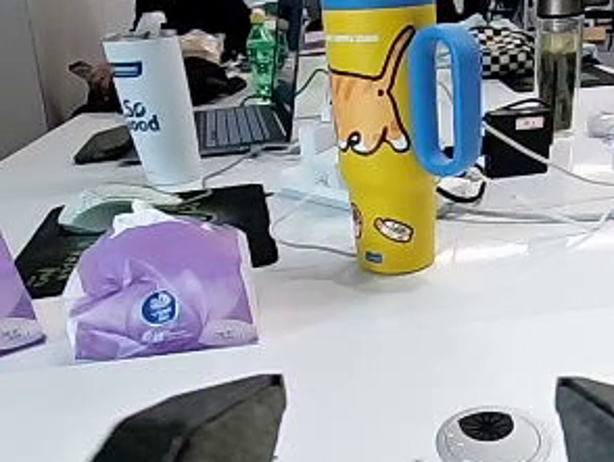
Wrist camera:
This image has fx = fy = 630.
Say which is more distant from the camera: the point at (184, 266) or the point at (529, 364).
point at (184, 266)
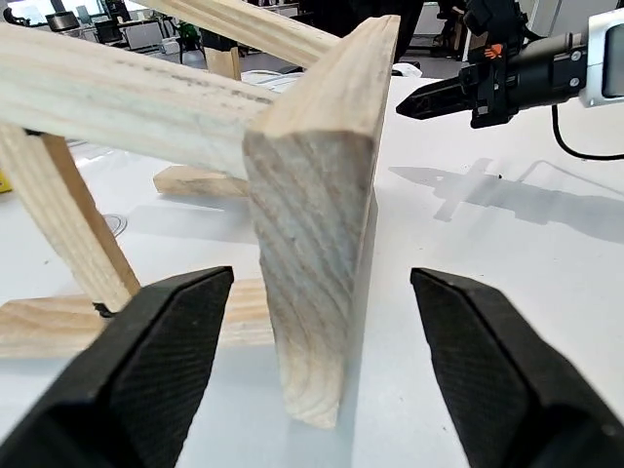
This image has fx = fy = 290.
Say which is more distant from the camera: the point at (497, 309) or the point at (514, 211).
point at (514, 211)
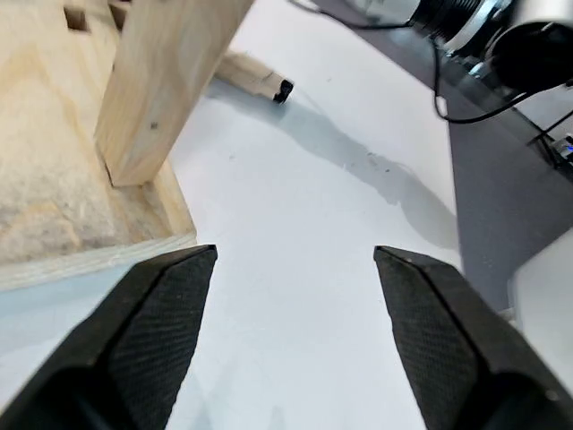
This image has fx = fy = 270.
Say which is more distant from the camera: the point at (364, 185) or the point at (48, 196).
point at (364, 185)
